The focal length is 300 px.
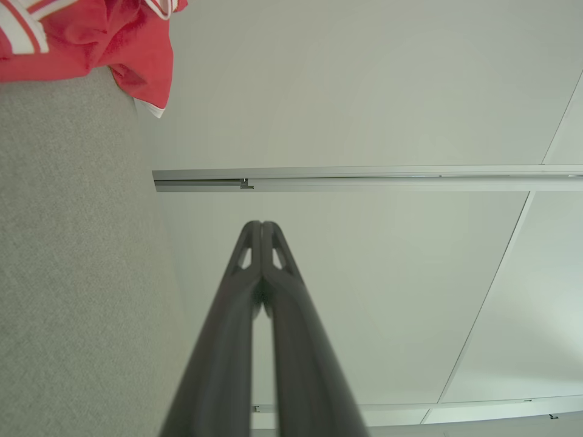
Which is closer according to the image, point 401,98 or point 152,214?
point 152,214

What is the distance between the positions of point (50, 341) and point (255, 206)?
2.027 feet

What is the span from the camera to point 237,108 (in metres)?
0.669

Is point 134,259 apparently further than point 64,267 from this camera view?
Yes

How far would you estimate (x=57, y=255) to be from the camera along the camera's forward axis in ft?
0.682

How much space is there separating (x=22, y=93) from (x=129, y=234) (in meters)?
0.177

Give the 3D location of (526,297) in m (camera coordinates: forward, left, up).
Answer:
(1.034, -0.779, -0.264)

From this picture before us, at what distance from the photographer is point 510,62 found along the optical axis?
662 mm

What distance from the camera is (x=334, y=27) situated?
1.982 feet

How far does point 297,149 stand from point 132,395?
58.1 centimetres

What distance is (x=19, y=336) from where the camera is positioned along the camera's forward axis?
6.83 inches

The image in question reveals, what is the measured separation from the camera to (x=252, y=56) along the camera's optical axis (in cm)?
61.9

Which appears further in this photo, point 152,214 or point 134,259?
point 152,214

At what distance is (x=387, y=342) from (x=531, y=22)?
3.223 feet

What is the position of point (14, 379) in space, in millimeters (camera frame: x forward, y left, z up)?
(169, 174, -102)

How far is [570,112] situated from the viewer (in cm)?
72.7

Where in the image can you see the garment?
(62, 42)

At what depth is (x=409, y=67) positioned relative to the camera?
0.653 metres
